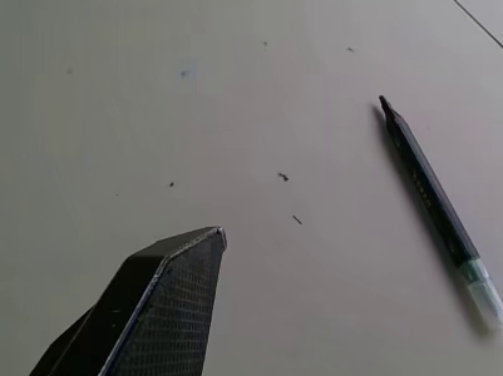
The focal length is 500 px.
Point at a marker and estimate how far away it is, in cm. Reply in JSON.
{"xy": [463, 252], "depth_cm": 22.8}
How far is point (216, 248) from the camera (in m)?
0.10
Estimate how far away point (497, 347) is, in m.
0.21
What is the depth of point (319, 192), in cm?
23.5
